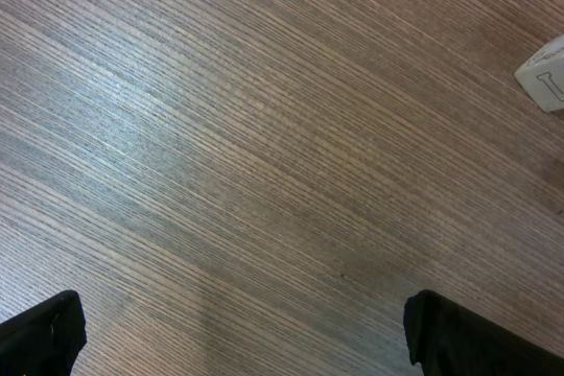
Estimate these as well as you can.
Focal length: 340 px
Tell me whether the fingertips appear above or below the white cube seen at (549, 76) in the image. below
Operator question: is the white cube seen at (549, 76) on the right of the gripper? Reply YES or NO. YES
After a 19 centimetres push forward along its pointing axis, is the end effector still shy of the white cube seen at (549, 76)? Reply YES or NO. NO
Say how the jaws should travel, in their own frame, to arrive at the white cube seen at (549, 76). 15.8 centimetres right, 4.8 centimetres up, 11.4 centimetres forward
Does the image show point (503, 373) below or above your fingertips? below
